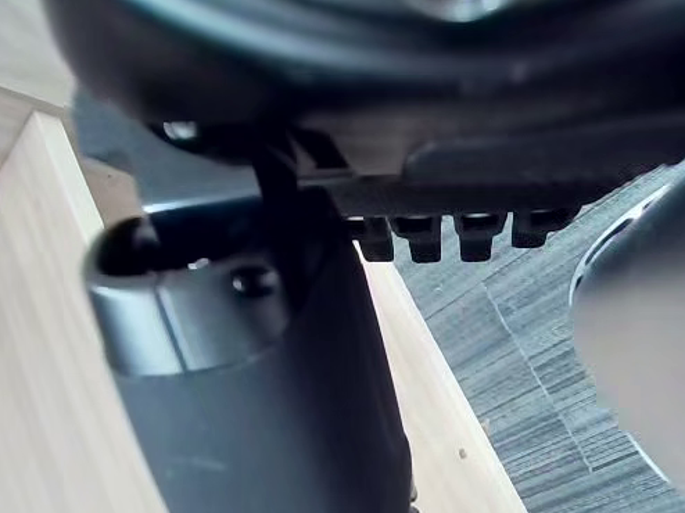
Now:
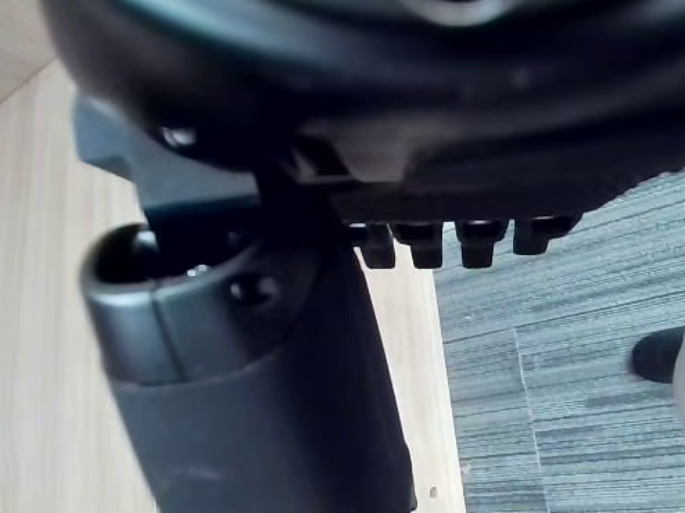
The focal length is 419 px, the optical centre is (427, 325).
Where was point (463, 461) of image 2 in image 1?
[481, 417]
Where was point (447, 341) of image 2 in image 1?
[427, 318]
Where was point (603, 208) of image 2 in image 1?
hidden
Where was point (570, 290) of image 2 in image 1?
hidden
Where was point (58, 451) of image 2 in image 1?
out of view
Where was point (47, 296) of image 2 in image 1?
[50, 411]
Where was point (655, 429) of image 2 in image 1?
hidden
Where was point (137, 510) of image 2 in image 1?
out of view
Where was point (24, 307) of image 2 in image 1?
[34, 428]
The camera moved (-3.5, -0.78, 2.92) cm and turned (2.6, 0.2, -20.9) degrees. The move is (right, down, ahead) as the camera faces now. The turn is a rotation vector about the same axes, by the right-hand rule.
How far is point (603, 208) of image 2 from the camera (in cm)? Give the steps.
Same point in image 1: hidden, so can't triangulate
Depth ≈ 60.8 cm
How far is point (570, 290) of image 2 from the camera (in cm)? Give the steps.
Same point in image 1: hidden, so can't triangulate
Depth ≈ 61.2 cm
